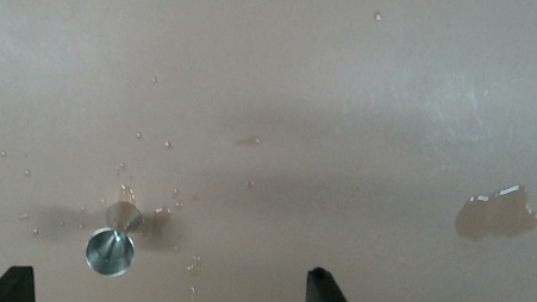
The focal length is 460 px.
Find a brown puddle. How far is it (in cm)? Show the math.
Position in the image: (495, 213)
Edge pixels: (455, 228), (528, 206)
Size in the image = √((528 − 455)² + (228 − 206)²) = 76 px
Physical size ≈ 10.3 cm
Distance from the camera = focal length × physical size ÷ size in the image = 460 × 10.3 ÷ 76 = 62.3 cm
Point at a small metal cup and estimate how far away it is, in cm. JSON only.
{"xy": [110, 251], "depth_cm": 45.5}
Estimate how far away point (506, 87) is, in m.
0.585
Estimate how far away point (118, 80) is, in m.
0.553
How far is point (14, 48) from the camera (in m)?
0.543
